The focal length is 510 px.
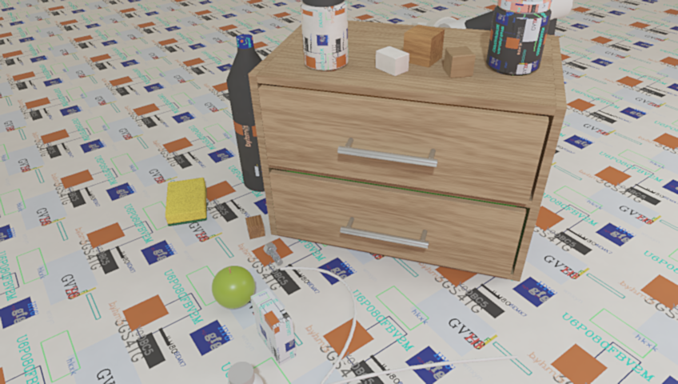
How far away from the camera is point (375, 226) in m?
0.841

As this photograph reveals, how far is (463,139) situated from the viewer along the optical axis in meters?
0.700

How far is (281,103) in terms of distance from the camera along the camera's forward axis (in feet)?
2.471

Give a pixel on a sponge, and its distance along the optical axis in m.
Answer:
[186,202], 0.985 m

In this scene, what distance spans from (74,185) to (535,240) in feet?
3.094

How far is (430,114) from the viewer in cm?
69.2

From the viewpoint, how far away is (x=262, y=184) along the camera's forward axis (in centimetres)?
104.0

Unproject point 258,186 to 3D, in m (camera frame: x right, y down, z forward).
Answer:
(-0.165, -0.012, 1.043)

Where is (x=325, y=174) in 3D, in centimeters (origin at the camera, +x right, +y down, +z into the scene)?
(-2.1, -2.8, 82.3)

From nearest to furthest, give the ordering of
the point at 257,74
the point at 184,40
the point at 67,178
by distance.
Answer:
the point at 257,74
the point at 67,178
the point at 184,40

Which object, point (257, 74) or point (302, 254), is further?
point (302, 254)

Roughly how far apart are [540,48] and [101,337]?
766 millimetres

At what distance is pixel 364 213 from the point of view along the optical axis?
83.1 cm

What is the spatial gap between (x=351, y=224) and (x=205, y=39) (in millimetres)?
1219

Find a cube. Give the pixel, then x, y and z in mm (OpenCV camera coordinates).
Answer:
[459, 62], at (168, -182, 709)

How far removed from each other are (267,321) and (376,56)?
409mm

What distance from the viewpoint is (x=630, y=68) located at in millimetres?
1495

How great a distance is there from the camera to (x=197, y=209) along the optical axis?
96.6cm

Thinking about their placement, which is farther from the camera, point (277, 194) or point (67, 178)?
point (67, 178)

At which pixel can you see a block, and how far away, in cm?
(424,45), 74.1 cm
